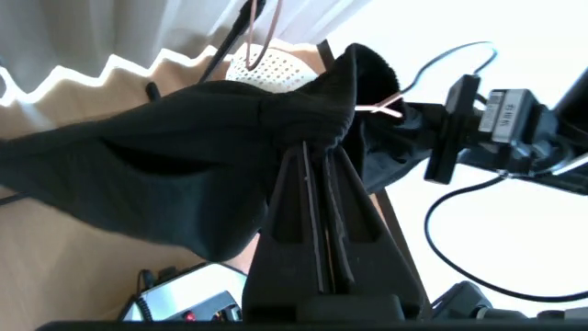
* **the surface at (509,254) to the surface at (178,266) dist:** 143.7 centimeters
* **depth at the surface at (27,36):** 78.3 centimeters
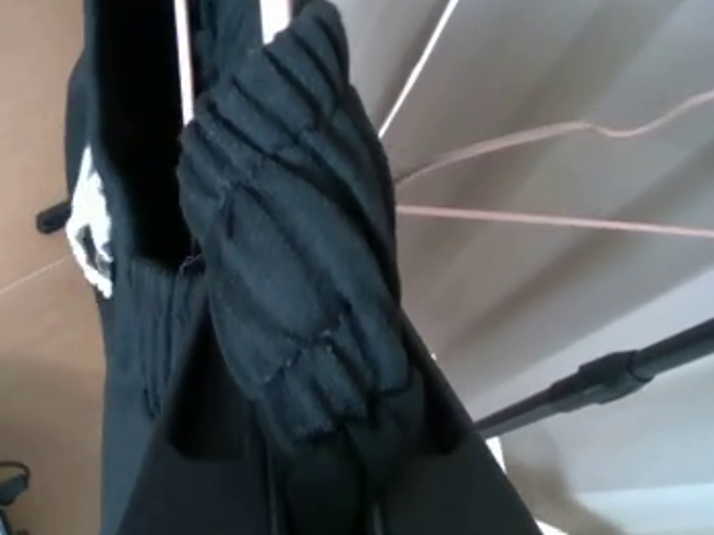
* **the surface at (566,320) to the surface at (62,298) dist:** 90.1 centimeters
* **depth at the surface at (1,13):** 145.8 centimeters
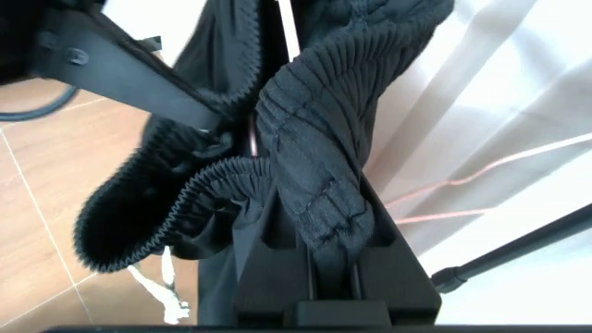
* **the surface at (516,33) to the surface at (477,218) dist:** 37.1 centimeters
* **depth at the surface at (575,25):** 42.3 centimeters
